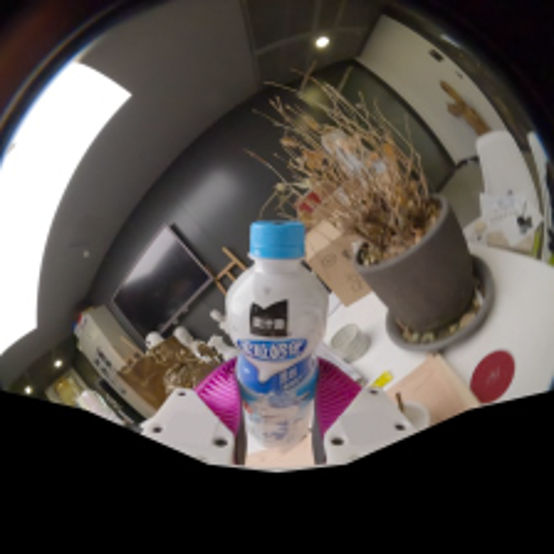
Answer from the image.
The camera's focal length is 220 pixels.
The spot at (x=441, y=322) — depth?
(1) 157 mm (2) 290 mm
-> 2
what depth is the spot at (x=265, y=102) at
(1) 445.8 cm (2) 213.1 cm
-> 2
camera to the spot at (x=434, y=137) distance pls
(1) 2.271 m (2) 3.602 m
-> 1
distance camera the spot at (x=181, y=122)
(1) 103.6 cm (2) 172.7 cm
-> 2
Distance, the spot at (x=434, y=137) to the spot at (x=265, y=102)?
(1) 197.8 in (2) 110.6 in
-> 2
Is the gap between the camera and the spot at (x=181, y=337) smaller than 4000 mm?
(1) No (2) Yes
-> 2
